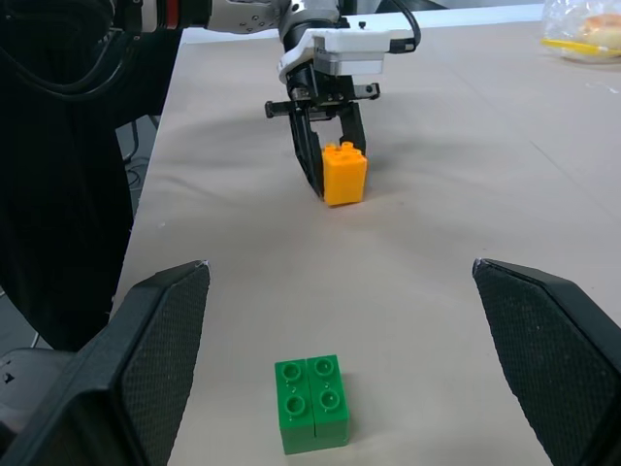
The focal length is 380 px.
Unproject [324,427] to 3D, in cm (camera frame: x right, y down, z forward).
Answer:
(0.8, 8.4, 16.5)

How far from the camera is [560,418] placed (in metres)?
0.069

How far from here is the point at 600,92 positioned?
45.8 cm

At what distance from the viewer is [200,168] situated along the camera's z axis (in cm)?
35.9

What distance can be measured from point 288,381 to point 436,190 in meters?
0.216

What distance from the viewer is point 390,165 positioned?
0.352 m

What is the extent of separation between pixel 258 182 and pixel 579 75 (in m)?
0.455

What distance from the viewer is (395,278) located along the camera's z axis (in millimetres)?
255

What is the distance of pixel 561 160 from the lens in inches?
13.86

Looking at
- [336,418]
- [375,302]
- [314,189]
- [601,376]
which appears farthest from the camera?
[314,189]

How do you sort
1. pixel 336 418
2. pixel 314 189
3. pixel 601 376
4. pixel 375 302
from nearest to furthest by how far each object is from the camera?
pixel 601 376
pixel 336 418
pixel 375 302
pixel 314 189

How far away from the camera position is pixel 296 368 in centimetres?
17.6

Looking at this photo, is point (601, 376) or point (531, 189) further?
point (531, 189)

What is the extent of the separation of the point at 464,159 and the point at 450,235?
4.28 inches

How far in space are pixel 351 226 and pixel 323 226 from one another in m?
0.021

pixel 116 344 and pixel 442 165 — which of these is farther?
pixel 442 165

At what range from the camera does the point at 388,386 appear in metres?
0.201

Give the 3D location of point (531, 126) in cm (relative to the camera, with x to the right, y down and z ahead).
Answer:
(23.7, -11.1, 40.2)

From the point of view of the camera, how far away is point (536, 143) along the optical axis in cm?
37.6

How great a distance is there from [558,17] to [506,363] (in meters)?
0.691

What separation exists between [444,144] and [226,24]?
0.764ft

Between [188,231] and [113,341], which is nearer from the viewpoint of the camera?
[113,341]

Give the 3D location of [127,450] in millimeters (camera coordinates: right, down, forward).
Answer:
(-29, 35, 61)
